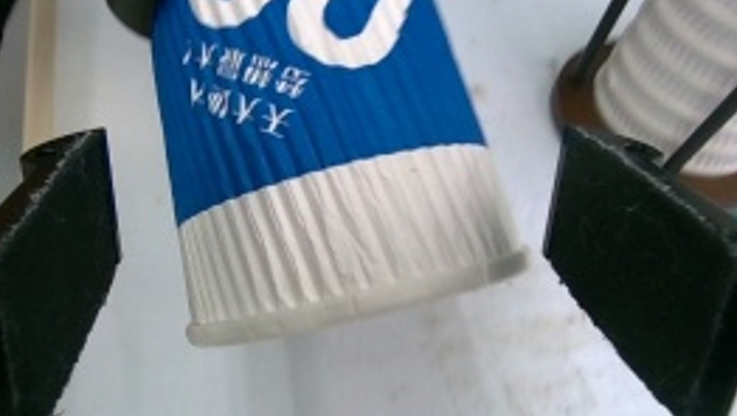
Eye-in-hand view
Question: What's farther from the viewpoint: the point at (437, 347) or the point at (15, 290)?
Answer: point at (437, 347)

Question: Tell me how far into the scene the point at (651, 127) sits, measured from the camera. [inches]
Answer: 11

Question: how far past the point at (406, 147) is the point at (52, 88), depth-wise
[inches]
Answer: 7

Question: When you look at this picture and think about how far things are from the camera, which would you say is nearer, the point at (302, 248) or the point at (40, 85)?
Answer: point at (302, 248)

